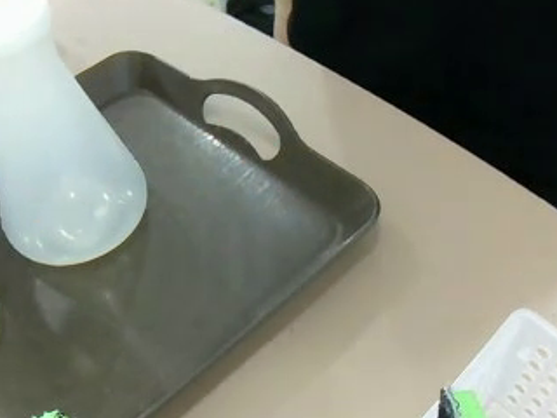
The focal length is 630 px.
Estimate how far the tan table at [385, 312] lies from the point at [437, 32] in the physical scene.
Looks like 0.249 metres.
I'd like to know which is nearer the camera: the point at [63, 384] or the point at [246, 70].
I'd say the point at [63, 384].
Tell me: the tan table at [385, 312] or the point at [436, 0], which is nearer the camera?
It's the tan table at [385, 312].
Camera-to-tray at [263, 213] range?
Depth: 0.436 metres.
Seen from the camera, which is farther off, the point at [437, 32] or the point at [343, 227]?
That would be the point at [437, 32].
